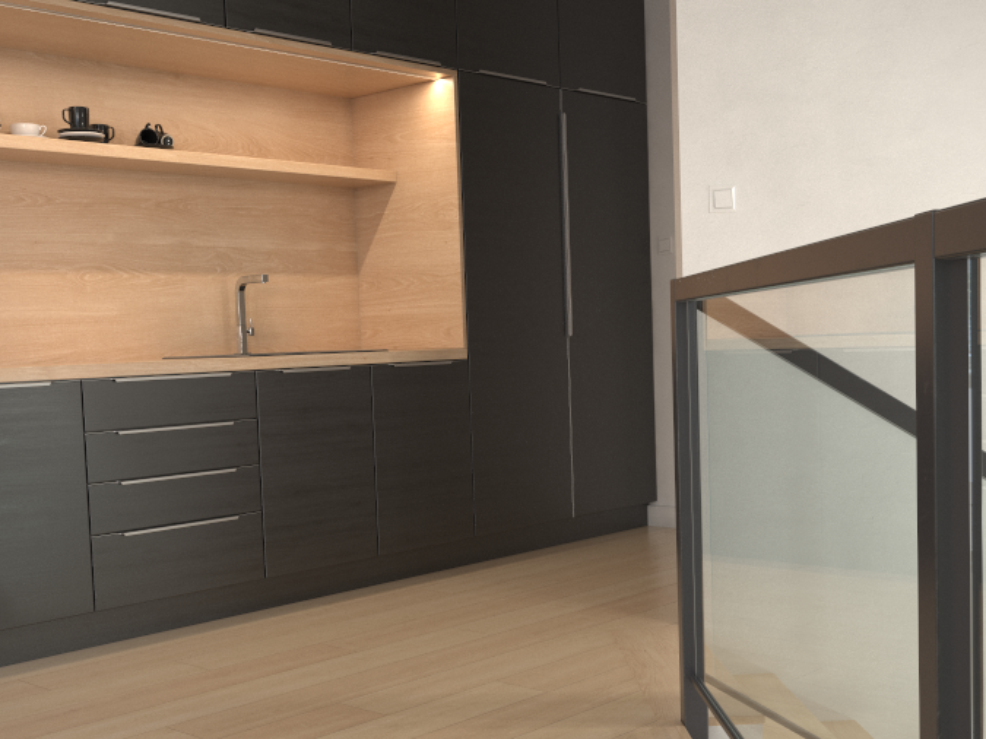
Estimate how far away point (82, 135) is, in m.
4.226
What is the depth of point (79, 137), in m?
4.226
